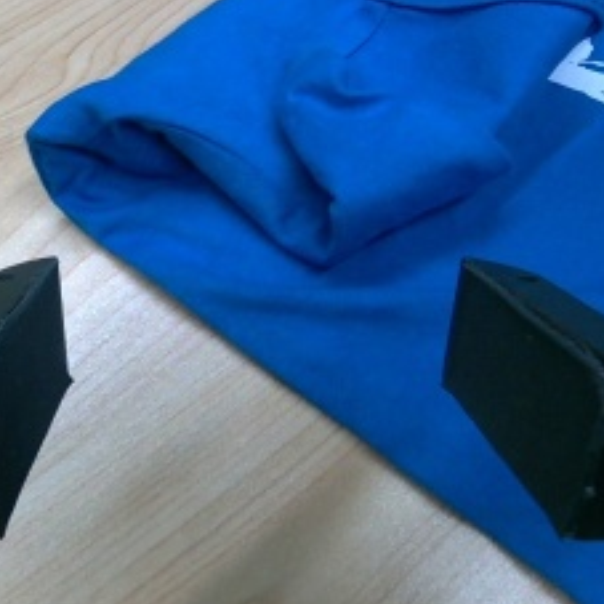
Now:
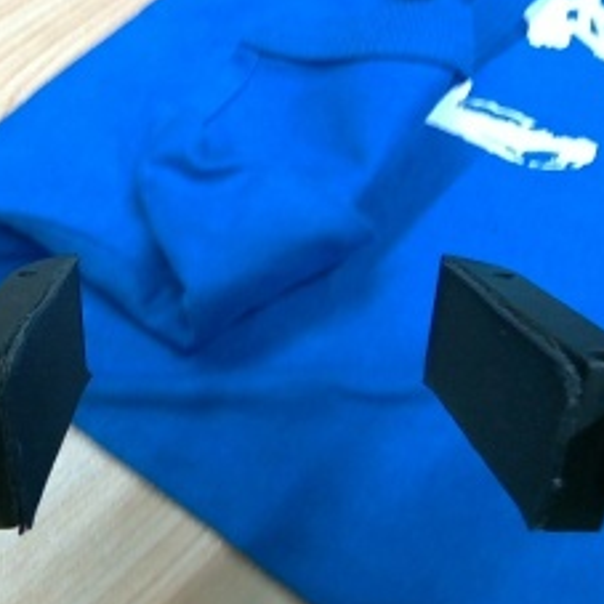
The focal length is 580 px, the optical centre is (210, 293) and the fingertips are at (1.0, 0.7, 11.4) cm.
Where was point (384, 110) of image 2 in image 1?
[521, 51]
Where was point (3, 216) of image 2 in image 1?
[162, 124]
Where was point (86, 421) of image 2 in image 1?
[225, 324]
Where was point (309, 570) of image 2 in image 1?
[444, 472]
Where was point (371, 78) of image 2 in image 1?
[509, 21]
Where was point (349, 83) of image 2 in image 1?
[487, 26]
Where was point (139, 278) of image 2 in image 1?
[278, 196]
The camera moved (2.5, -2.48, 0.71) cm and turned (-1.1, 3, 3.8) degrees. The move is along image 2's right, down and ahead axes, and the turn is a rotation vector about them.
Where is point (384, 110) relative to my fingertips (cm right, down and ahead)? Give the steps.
Match in image 1: (521, 51)
Lens distortion: small
Corrected for the turn = (521, 51) rotated by (1.1, -3, -3.8) degrees = (469, 25)
Shift in x = 469 - 384 = 85 px
Pixels from centre = 469 - 210 = 259 px
Depth = (focal length · move right - pixels from centre · move ahead) / shift = (580 · 2.5 - 259 · 0.71) / 85 = (1450 - 183.89) / 85 = 1266.11 / 85 = 14.9 cm
Right of the camera = (x - centre x) · depth / focal length = (384 - 210) · 14.9 / 580 = 4.5 cm
Down from the camera = (y - centre y) · depth / focal length = (110 - 293) · 14.9 / 580 = -4.7 cm
From the fingertips = (right, down, depth) - fingertips = (4.5, -4.7, 14.9) - (1.0, 0.7, 11.4) = (3.5, -5.4, 3.5) cm
Is that point where the fingertips would close? no
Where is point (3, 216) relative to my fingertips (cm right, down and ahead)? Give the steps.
Match in image 1: (162, 124)
Lens distortion: small
Corrected for the turn = (162, 124) rotated by (1.1, -3, -3.8) degrees = (119, 115)
Shift in x = 119 - 3 = 116 px
Pixels from centre = 119 - 210 = -91 px
Depth = (focal length · move right - pixels from centre · move ahead) / shift = (580 · 2.5 - (-91) · 0.71) / 116 = (1450 - (-64.61)) / 116 = 1514.61 / 116 = 13.1 cm
Right of the camera = (x - centre x) · depth / focal length = (3 - 210) · 13.1 / 580 = -4.7 cm
Down from the camera = (y - centre y) · depth / focal length = (216 - 293) · 13.1 / 580 = -1.7 cm
From the fingertips = (right, down, depth) - fingertips = (-4.7, -1.7, 13.1) - (1.0, 0.7, 11.4) = (-5.7, -2.4, 1.7) cm
Is that point where the fingertips would close? no
